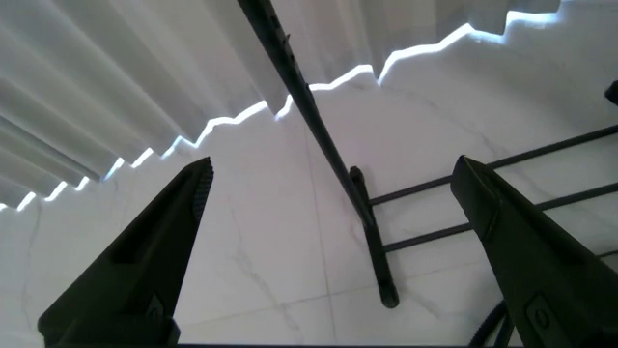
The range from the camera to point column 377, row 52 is 1.126 metres.
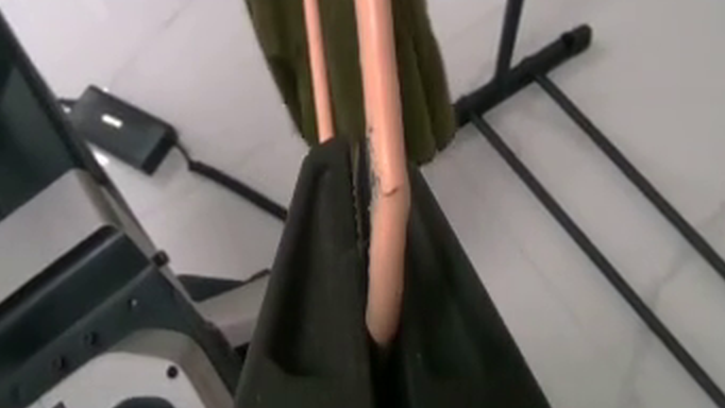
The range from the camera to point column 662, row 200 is 1.168 metres.
